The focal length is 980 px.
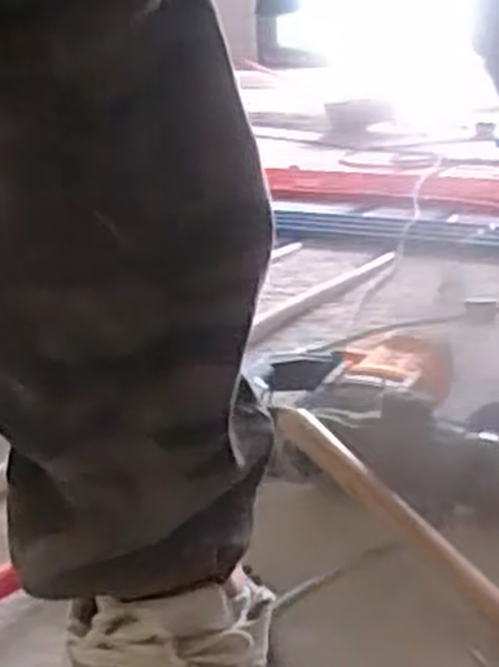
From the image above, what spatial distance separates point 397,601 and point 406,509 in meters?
0.070

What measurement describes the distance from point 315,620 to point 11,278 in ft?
1.256

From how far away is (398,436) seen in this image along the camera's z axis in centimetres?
80.5

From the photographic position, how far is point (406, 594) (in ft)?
2.180

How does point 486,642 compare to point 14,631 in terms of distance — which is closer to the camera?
point 486,642

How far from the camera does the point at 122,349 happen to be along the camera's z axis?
0.391 metres

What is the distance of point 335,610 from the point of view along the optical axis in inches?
25.95

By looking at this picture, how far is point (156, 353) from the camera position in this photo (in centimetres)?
39.5

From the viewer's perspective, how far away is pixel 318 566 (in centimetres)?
75.5

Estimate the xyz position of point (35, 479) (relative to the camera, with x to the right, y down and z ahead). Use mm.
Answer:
(-102, 70, 480)

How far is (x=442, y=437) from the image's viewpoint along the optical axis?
79.4 centimetres

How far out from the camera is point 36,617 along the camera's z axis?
694 mm

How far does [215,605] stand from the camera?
0.482 metres

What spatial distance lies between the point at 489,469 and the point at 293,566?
0.175m

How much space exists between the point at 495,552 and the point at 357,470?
0.132m

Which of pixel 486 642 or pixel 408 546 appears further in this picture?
pixel 408 546

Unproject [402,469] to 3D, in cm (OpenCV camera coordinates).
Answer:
(12.6, 11.1, 80.0)

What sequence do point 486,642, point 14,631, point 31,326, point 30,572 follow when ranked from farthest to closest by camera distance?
point 14,631
point 486,642
point 30,572
point 31,326

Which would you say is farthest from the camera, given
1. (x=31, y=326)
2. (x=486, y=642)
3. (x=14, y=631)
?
(x=14, y=631)

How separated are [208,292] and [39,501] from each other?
145mm

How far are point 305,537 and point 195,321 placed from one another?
41.0 cm

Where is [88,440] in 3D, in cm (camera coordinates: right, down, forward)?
(-6.6, 4.4, 41.6)

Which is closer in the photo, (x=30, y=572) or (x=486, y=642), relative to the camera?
(x=30, y=572)
